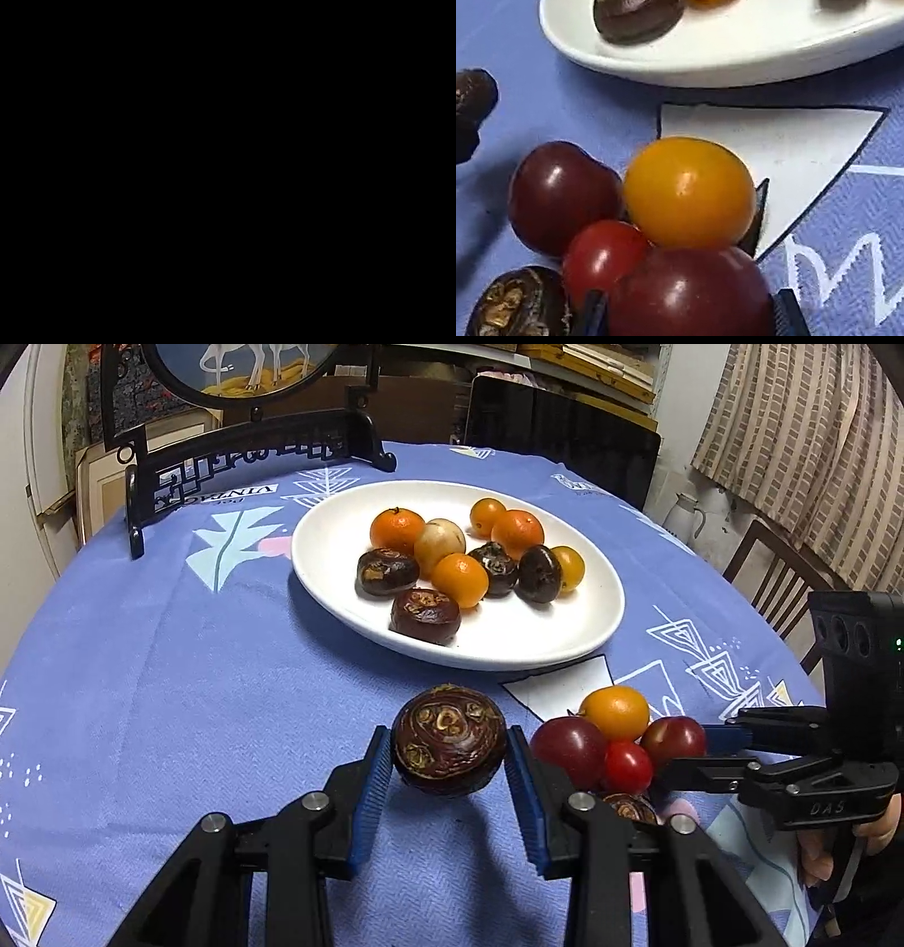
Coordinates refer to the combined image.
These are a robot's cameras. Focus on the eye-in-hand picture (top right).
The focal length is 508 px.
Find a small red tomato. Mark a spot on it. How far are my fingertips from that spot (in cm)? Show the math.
Where the fingertips would meet: pixel (697, 315), depth ≈ 12.9 cm
Small red tomato: pixel (602, 258), depth ≈ 13.6 cm
Forward = object depth - fingertip depth = 13.6 - 12.9 = 0.7 cm
Right of the fingertips ≈ -2.6 cm
Down from the fingertips ≈ -1.4 cm
Total distance = √(forward² + right² + down²) = √(0.7² + (-2.6)² + (-1.4)²) = 3.0 cm
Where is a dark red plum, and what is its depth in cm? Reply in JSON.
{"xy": [692, 323], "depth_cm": 10.3}
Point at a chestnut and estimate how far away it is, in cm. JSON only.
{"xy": [511, 323], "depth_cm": 13.7}
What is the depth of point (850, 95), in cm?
16.8
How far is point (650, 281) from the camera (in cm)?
10.9
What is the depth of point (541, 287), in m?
0.143
